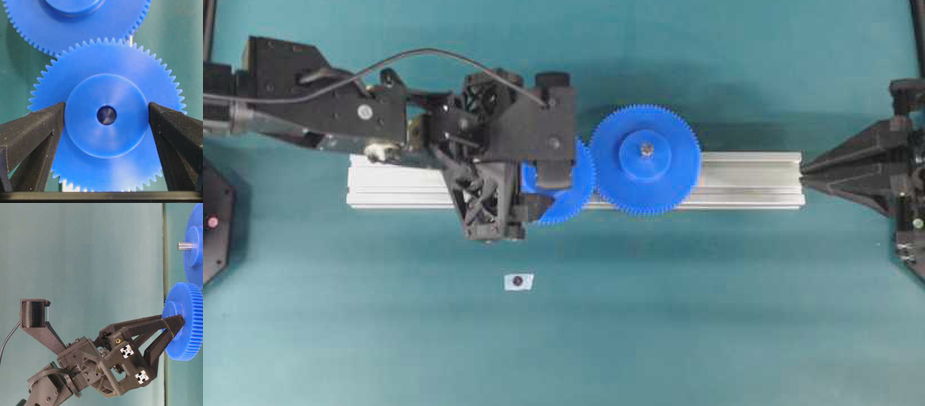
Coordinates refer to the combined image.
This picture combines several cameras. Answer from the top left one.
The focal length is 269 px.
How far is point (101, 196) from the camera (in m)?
0.074
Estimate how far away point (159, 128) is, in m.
0.137
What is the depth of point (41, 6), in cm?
17.0
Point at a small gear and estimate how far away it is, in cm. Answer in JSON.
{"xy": [106, 80], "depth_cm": 15.8}
